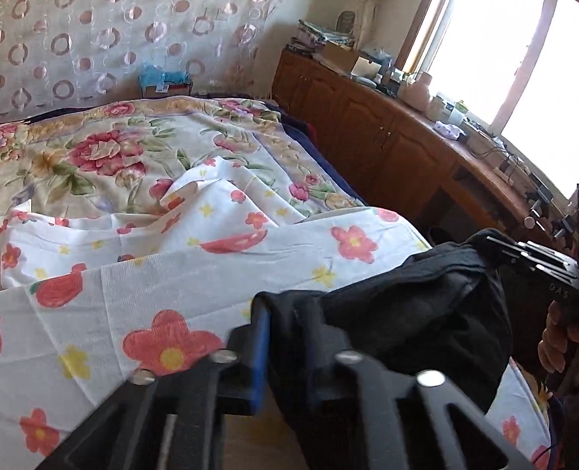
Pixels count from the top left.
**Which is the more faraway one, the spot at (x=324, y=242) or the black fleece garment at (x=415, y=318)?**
the spot at (x=324, y=242)

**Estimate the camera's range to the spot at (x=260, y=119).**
1004 mm

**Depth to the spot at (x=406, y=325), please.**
134 mm

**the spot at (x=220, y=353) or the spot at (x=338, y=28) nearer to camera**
the spot at (x=220, y=353)

